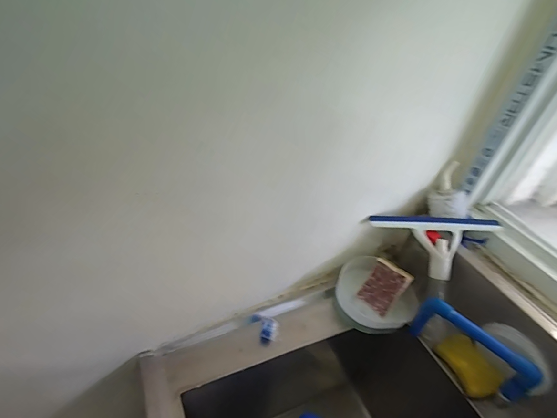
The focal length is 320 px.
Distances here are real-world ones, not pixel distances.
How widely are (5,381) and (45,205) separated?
1.152ft

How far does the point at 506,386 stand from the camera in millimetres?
554

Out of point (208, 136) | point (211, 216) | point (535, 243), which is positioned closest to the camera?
point (208, 136)

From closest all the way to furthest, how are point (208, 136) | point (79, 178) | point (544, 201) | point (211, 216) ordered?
point (79, 178), point (208, 136), point (211, 216), point (544, 201)

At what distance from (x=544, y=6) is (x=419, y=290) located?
51.6 cm

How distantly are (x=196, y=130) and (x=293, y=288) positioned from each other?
0.421m

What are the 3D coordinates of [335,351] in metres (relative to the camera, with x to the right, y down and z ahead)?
(0.148, 0.384, 0.889)

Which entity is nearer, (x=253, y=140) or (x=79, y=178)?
(x=79, y=178)

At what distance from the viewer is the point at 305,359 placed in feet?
2.851

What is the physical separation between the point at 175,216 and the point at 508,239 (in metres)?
0.612

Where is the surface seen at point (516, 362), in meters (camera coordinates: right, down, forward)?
(0.363, 0.236, 0.532)

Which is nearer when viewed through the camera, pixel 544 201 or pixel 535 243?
pixel 535 243

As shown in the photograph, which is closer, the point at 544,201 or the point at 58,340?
the point at 58,340

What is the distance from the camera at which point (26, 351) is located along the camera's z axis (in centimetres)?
40.5

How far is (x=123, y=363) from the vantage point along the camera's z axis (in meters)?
0.549

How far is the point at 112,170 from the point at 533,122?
2.177 feet

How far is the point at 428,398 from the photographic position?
2.720 feet

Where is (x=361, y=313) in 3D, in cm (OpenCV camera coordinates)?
(15.9, 20.3, 65.1)

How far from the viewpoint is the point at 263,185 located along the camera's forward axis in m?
0.515

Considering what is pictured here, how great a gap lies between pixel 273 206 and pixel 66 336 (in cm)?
35.6

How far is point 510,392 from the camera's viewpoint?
1.808ft

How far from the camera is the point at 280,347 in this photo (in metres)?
0.609

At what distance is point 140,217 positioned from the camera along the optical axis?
1.215 feet
